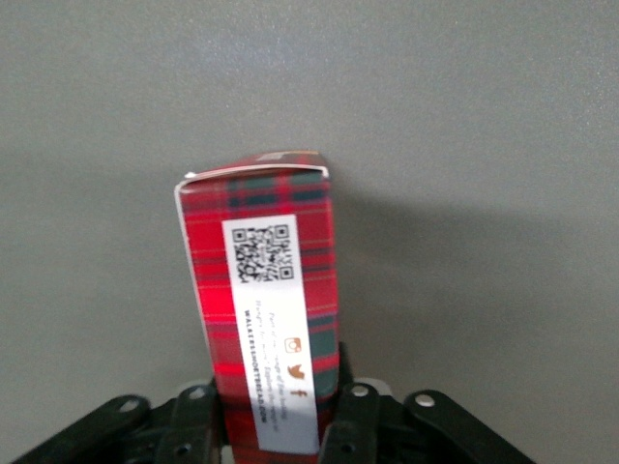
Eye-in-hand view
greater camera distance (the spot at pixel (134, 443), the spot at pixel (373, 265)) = the spot at pixel (373, 265)
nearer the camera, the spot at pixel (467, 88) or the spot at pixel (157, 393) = the spot at pixel (467, 88)
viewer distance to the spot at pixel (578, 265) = 0.202 m
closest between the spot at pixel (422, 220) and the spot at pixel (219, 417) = the spot at pixel (219, 417)
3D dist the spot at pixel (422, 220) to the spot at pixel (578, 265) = 0.090 m
